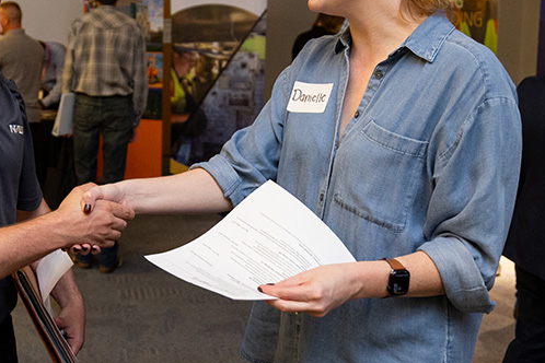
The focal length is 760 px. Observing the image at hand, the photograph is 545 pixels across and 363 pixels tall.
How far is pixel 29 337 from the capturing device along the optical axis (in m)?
3.56

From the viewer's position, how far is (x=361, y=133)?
1255 mm

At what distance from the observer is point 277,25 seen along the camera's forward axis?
9205 mm

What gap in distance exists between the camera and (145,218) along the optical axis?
6.07 m

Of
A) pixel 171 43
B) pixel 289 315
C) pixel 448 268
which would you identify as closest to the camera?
pixel 448 268

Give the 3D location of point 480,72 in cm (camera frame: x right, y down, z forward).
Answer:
(31, -17, 122)

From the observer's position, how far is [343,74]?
4.44 ft

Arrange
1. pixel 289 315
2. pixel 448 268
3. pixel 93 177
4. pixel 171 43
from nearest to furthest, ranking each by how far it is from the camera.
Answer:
pixel 448 268
pixel 289 315
pixel 93 177
pixel 171 43

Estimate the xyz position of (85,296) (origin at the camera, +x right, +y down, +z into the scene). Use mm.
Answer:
(-1001, 623, 4041)

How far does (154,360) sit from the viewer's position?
3.36 meters

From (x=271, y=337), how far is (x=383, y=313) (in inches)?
10.2

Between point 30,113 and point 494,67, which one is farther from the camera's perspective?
point 30,113

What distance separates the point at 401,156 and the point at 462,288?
21cm

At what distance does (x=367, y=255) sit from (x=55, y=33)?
7.85 m

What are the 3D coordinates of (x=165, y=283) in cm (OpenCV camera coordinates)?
(-62, 59, 443)

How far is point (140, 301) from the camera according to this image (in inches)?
161

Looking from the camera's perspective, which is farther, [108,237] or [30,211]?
[30,211]

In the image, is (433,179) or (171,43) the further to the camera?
(171,43)

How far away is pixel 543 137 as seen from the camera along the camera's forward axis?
2564mm

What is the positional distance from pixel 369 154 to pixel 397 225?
0.12 m

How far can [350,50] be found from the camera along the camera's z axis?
54.5 inches

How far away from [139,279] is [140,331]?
2.73 ft

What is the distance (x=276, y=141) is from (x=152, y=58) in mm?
5842
